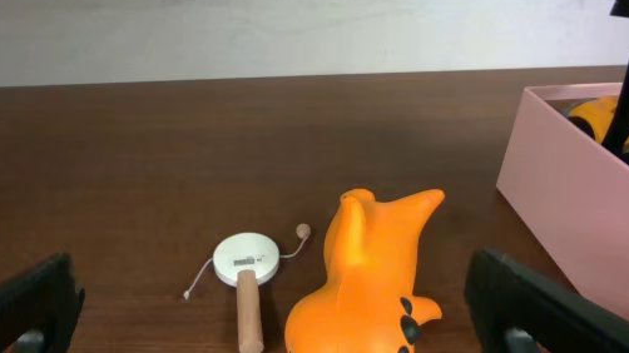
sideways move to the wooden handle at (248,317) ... 1.7 centimeters to the left.
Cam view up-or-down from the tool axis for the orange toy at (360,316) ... Down.
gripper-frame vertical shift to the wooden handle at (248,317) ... 14.8 centimeters down.
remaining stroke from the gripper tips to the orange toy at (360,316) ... 7.3 centimeters.
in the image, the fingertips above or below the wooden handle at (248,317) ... Above.
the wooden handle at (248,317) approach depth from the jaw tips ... 10.7 centimeters.
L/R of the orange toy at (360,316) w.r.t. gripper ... Right.
